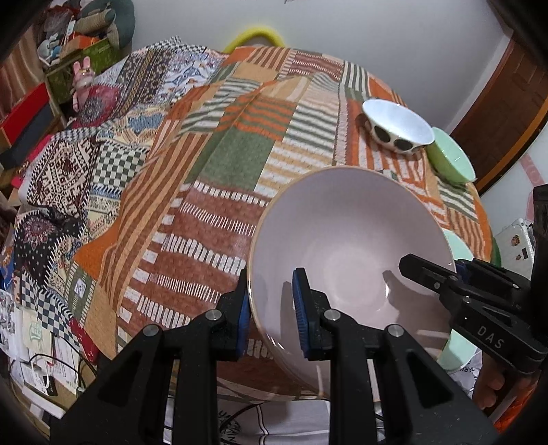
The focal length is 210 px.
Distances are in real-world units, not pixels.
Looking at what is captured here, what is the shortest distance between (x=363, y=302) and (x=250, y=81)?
0.53 m

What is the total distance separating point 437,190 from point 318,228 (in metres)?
0.29

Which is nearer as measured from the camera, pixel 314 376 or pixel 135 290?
pixel 314 376

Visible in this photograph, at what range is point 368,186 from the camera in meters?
0.15

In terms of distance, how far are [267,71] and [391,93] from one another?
0.49 meters

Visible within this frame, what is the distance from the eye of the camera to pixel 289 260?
0.451ft

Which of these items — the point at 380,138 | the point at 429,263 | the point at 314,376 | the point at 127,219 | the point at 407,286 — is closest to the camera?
the point at 314,376

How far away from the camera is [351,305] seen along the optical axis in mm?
145

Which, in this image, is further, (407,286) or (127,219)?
(127,219)

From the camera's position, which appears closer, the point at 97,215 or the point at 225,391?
the point at 225,391

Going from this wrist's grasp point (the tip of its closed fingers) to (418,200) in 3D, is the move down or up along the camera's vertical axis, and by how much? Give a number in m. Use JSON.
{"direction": "up", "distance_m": 0.052}

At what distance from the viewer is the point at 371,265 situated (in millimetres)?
157

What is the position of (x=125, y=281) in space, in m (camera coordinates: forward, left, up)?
(0.177, 0.160, -0.065)

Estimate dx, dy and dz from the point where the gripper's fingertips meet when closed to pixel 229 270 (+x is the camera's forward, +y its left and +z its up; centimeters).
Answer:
(5.2, 4.0, -0.9)

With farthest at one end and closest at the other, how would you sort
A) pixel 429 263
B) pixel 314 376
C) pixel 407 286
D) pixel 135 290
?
pixel 135 290 > pixel 407 286 > pixel 429 263 > pixel 314 376

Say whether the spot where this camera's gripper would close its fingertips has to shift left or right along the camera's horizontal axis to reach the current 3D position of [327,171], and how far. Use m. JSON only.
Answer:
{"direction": "right", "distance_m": 0.037}

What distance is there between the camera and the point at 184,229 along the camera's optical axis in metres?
0.19

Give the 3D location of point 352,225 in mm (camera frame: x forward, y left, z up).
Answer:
(160, -62, -4)

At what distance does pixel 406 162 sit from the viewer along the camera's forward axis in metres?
0.28

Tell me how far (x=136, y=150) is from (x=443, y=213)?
60.6 cm

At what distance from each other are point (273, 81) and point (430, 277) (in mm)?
492

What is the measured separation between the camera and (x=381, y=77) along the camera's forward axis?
1224 millimetres

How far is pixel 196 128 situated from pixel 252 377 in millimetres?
335

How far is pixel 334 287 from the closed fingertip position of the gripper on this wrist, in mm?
50

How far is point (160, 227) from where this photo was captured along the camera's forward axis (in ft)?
0.71

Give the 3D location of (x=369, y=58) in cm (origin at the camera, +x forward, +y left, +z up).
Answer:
(108.6, -69.9, 120.1)

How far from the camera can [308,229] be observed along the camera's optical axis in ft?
0.49
